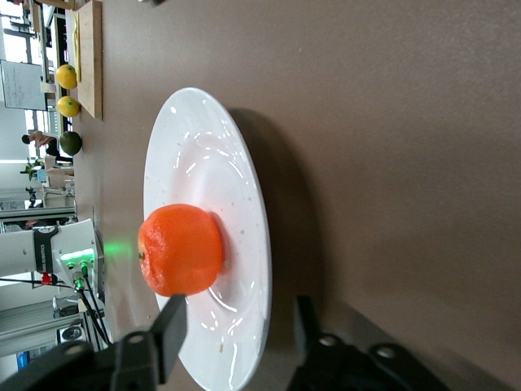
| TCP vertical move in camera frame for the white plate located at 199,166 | Up. |
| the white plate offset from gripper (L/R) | Left: 4cm. |
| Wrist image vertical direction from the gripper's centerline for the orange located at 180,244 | Up. |
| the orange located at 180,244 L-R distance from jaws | Left: 5cm. |
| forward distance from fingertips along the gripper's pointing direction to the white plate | 13cm. |
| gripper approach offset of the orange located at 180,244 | 7cm. |
